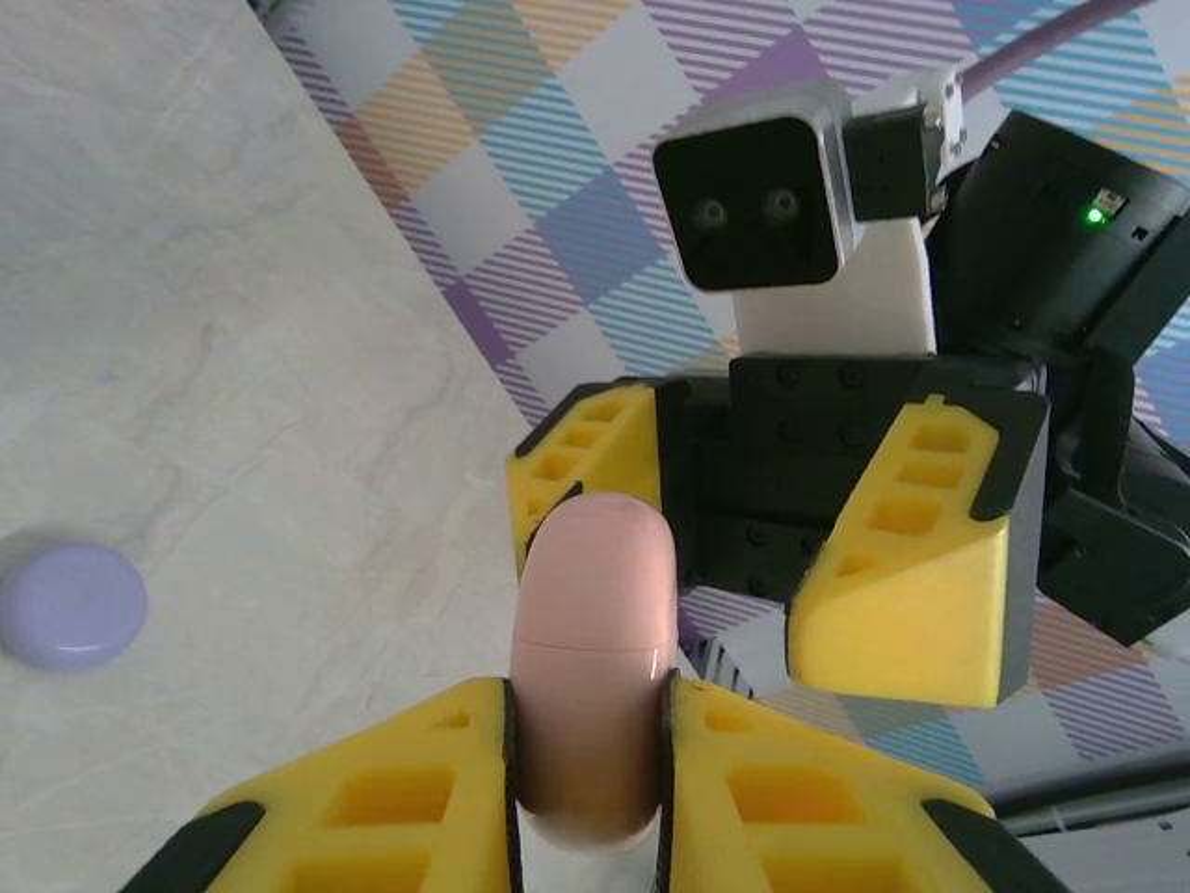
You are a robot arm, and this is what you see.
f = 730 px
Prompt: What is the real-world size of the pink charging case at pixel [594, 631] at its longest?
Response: About 42 mm.

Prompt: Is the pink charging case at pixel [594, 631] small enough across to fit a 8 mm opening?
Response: no

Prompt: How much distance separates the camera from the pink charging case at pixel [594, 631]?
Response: That's 85 mm.

